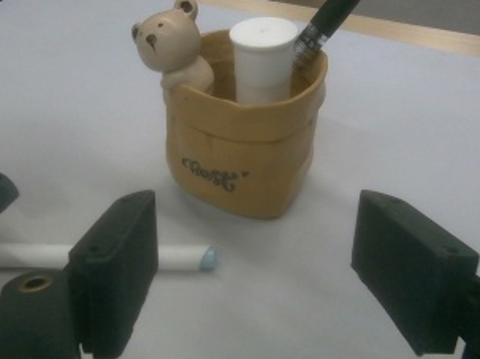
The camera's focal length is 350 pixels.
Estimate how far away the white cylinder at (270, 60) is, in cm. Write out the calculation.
Real size ≈ 2.3 cm
Edges: (235, 60), (292, 60)
Size in pixels = 292 − 235 = 57 px
Distance from the camera = focal length × real size ÷ size in pixels = 350 × 2.3 ÷ 57 = 14.1 cm
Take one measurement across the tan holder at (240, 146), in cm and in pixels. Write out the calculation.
Real size ≈ 7.3 cm
Edges: (166, 106), (313, 141)
Size in pixels = √((313 − 166)² + (141 − 106)²) = 151 px
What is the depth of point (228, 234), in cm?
19.0
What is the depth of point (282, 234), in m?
0.188
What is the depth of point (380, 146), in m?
0.232
